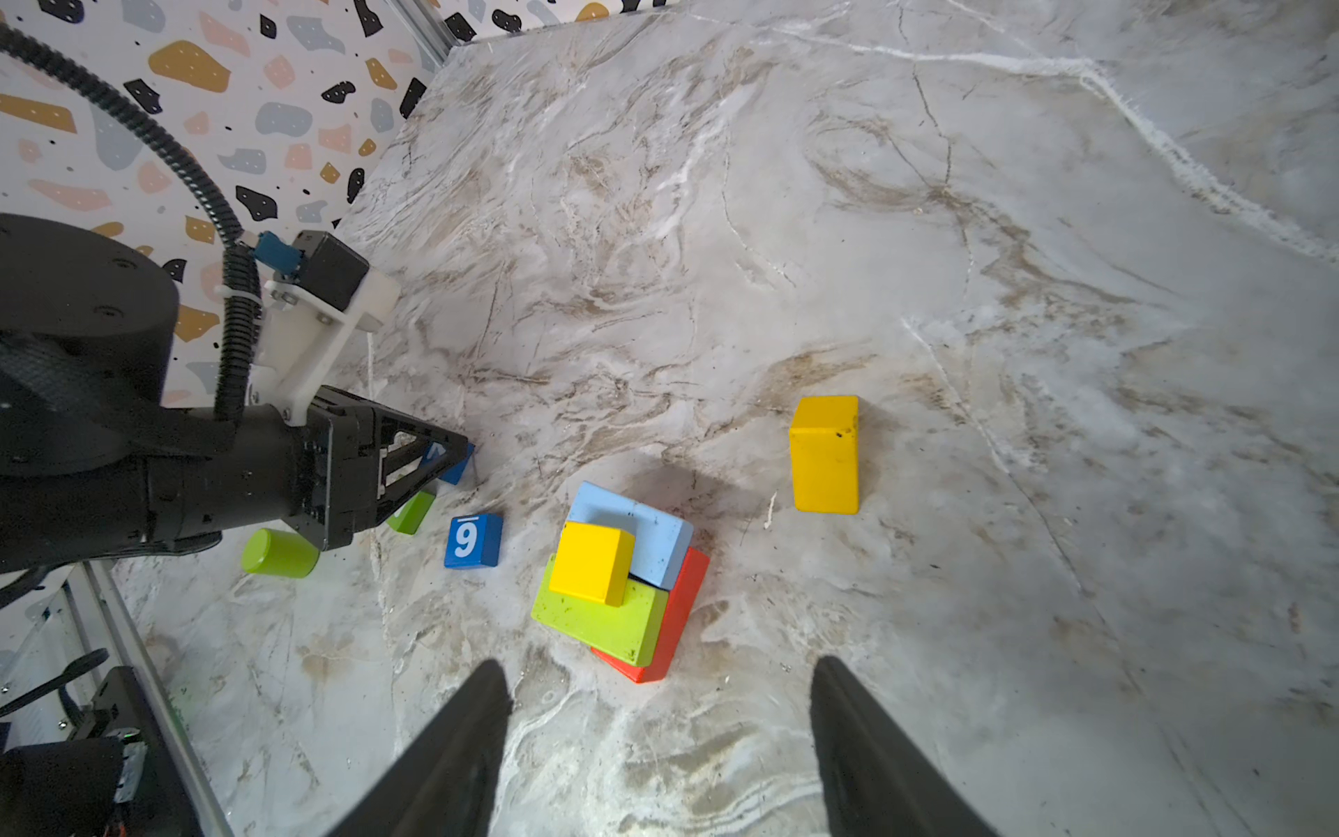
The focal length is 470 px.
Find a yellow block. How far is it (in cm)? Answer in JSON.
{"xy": [825, 454], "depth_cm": 21.7}
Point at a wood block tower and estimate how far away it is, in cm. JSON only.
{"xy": [623, 579], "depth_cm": 20.4}
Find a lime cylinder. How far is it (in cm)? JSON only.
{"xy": [281, 553], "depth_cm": 34.4}
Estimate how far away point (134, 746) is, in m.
0.35
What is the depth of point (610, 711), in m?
0.23
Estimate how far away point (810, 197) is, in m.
0.30
